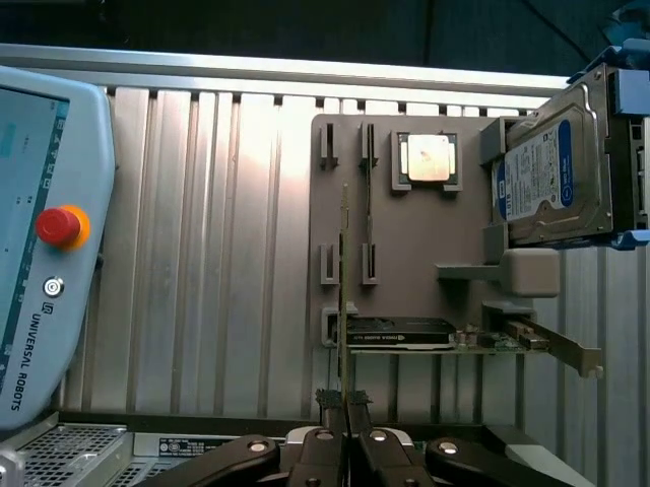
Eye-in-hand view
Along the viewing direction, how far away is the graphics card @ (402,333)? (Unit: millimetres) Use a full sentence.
Seen from the camera, the graphics card @ (402,333) lies at a depth of 289 mm.

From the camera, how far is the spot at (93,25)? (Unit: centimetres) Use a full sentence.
In camera coordinates, the spot at (93,25) has a depth of 123.0 cm.

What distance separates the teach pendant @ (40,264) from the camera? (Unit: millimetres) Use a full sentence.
The estimated depth of the teach pendant @ (40,264) from the camera is 327 mm.

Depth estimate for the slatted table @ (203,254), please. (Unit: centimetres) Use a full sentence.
From the lens, the slatted table @ (203,254) is about 36.9 cm away.

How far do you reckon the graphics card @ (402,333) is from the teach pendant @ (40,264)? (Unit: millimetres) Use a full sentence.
The direct distance between the graphics card @ (402,333) and the teach pendant @ (40,264) works out to 298 mm.

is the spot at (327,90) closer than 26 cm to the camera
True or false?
false

